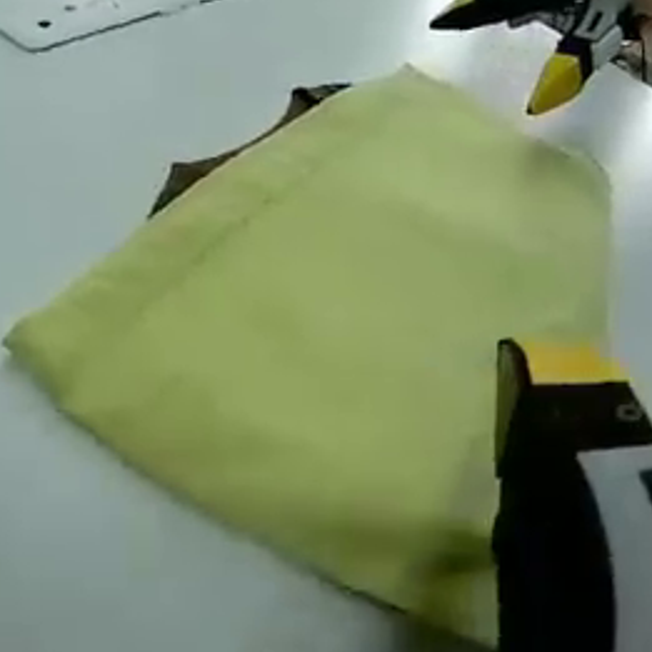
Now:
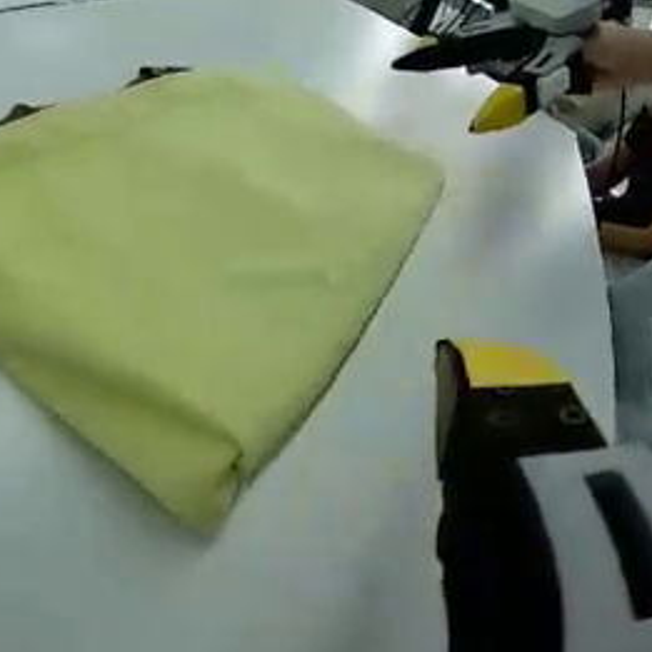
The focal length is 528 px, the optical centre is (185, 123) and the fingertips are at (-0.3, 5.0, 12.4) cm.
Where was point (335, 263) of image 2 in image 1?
[558, 304]
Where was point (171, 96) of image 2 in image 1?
[348, 125]
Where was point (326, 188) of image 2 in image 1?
[527, 218]
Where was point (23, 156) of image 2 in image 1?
[211, 238]
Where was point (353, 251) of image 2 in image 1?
[571, 290]
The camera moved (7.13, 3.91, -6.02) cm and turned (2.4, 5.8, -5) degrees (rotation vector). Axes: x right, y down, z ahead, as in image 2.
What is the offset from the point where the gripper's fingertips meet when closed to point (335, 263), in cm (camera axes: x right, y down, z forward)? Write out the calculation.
Match in image 1: (558, 304)
Lens distortion: too large to triangulate
Estimated depth ≈ 27.2 cm
Right of the camera ≈ 8.2 cm
Down from the camera ≈ 7.6 cm
Offset = (right, down, depth) - fingertips = (8.2, 7.6, 27.2) - (-0.3, 5.0, 12.4) = (8.5, 2.6, 14.8) cm
Between the fingers? no
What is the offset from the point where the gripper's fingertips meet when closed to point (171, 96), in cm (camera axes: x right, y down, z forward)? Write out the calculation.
Match in image 1: (348, 125)
Lens distortion: small
With the camera's turn undone = (348, 125) rotated by (-2.4, -5.8, 5) degrees = (290, 158)
Shift in x = 290 - 171 = 119 px
Pixels from centre = 290 - 185 = 105 px
Depth = (focal length · move right - pixels from centre · move ahead) / shift = (528 · 7.13 - 105 · (-6.02)) / 119 = (3764.64 - (-632.1)) / 119 = 4396.74 / 119 = 36.9 cm
Right of the camera = (x - centre x) · depth / focal length = (171 - 185) · 36.9 / 528 = -1.0 cm
Down from the camera = (y - centre y) · depth / focal length = (96 - 123) · 36.9 / 528 = -1.9 cm
Offset = (right, down, depth) - fingertips = (-1.0, -1.9, 36.9) - (-0.3, 5.0, 12.4) = (-0.7, -6.9, 24.5) cm
Between the fingers? no
